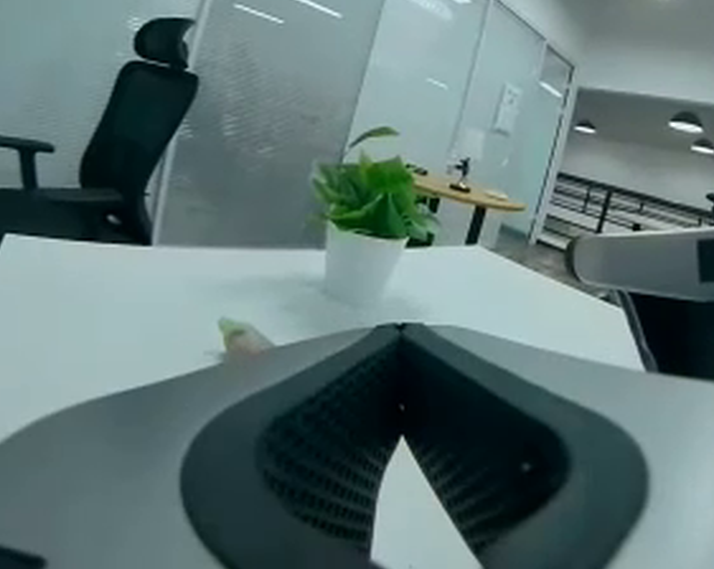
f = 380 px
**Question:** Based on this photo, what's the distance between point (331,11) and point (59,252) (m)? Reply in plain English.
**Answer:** Taking depth into account, point (331,11) and point (59,252) are 2.1 metres apart.

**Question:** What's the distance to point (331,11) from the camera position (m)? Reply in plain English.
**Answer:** The distance between the lens and point (331,11) is 1.9 metres.

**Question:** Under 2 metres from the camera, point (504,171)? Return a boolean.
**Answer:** false

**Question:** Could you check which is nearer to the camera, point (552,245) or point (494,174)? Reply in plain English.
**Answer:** Of point (552,245) and point (494,174), the lower depth value goes to point (494,174).

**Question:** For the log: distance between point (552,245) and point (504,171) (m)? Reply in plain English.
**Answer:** Measured point to point, point (552,245) and point (504,171) are 1.3 metres apart.

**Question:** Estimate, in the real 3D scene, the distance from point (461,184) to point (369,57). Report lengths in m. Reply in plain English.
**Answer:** The direct distance between point (461,184) and point (369,57) works out to 1.0 metres.

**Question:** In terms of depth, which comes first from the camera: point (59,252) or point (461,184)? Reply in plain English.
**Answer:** Between point (59,252) and point (461,184), the one more in the foreground is point (59,252).

